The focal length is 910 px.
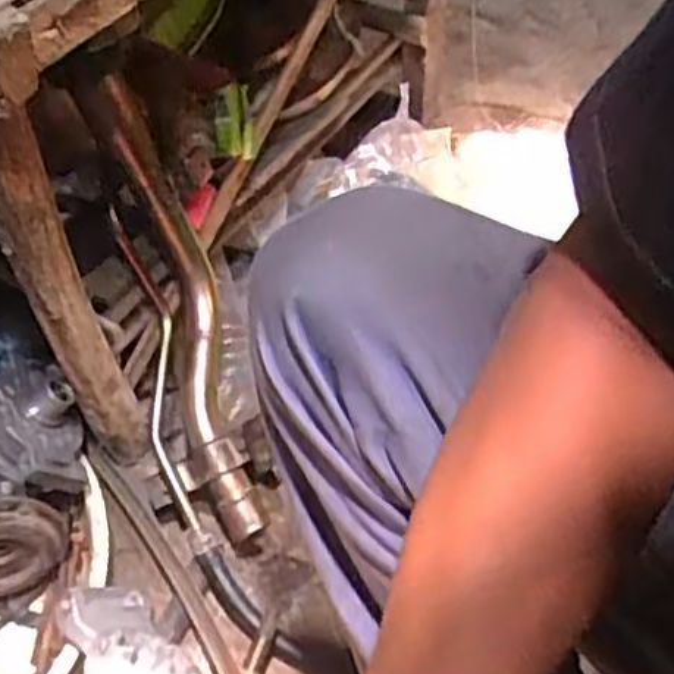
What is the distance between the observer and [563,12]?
4.147ft

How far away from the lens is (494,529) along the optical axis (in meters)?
0.339

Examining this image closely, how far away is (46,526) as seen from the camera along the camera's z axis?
749 mm

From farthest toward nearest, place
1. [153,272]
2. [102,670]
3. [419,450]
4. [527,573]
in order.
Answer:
[153,272]
[102,670]
[419,450]
[527,573]

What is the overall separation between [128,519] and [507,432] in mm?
547

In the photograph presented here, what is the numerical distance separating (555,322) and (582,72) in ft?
3.255

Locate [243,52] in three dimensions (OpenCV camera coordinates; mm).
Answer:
(-107, -323, 1007)

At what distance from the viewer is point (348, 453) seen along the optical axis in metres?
0.445

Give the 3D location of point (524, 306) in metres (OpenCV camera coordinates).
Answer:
(0.073, -0.013, 0.368)

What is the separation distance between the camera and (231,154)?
840mm

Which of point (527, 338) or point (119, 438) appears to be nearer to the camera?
point (527, 338)

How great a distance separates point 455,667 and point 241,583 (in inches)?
19.76

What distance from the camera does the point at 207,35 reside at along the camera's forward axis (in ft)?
3.111

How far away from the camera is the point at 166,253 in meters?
0.852

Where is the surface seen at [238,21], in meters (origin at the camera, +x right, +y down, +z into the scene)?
(-0.108, -0.345, 0.971)

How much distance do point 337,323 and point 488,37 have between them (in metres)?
0.889

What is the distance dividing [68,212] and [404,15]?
482 millimetres

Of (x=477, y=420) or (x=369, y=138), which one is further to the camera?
(x=369, y=138)

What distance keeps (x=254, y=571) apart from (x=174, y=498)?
9.6 centimetres

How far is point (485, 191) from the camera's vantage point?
3.821 ft

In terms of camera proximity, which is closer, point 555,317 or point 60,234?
point 555,317

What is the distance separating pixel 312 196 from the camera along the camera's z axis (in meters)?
1.039

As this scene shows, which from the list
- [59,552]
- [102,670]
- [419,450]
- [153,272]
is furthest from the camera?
[153,272]
